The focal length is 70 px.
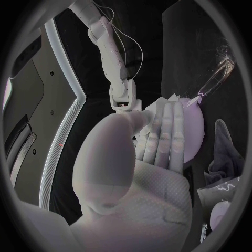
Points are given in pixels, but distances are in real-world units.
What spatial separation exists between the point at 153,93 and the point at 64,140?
1.637m

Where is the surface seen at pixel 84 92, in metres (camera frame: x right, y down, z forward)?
(-0.941, -0.575, 1.318)

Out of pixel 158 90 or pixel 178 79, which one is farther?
pixel 158 90

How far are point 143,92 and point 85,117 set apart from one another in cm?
102.5

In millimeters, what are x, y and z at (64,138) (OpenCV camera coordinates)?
(-1132, 179, 971)

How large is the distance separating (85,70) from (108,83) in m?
0.479

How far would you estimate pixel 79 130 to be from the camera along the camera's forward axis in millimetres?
1036

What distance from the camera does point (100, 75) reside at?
1.071m

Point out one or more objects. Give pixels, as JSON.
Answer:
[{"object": "balloon", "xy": [192, 131]}, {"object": "mask", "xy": [153, 110]}]

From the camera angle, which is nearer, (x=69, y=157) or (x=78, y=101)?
(x=69, y=157)

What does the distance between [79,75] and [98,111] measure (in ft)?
2.446

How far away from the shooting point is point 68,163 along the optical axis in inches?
32.33

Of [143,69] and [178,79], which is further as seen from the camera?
[143,69]

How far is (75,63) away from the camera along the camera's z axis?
908mm

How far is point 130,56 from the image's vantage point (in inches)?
33.87

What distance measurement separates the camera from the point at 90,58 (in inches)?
34.03

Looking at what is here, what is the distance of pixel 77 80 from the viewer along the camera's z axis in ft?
3.608

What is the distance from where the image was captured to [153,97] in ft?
3.191
